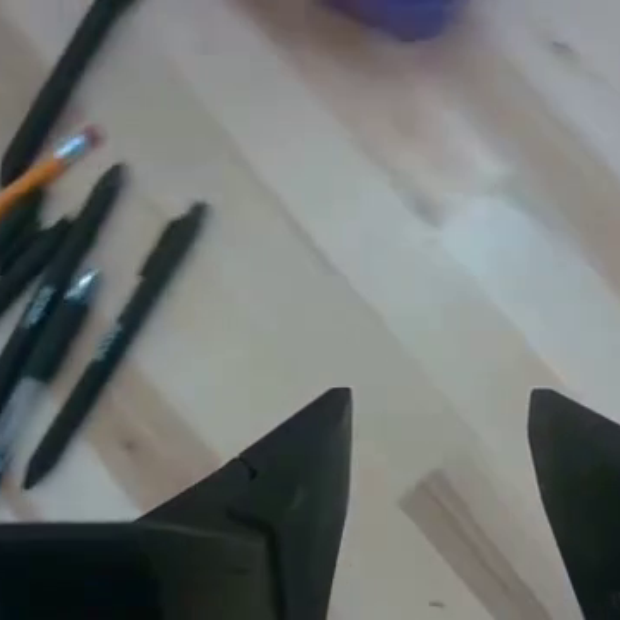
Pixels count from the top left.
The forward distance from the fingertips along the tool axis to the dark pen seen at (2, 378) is 0.12 metres.
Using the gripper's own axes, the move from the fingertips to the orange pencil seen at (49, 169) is 0.17 metres to the left, 0.03 metres up and 0.17 metres forward.
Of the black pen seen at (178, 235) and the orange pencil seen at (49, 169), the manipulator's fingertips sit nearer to the black pen.
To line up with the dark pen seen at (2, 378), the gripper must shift left.
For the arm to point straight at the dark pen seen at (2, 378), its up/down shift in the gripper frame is 0.06 metres down.
